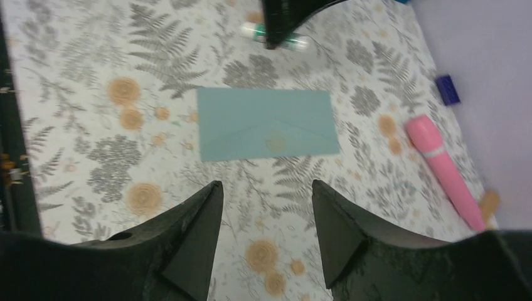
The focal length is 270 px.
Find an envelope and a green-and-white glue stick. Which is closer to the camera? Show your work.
Envelope: pixel (259, 123), depth ≈ 41.0 cm
Green-and-white glue stick: pixel (296, 43), depth ≈ 31.2 cm
Depths: 31.2 < 41.0
Closer: green-and-white glue stick
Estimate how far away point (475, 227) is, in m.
0.480
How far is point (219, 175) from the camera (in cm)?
37.6
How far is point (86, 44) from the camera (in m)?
0.359
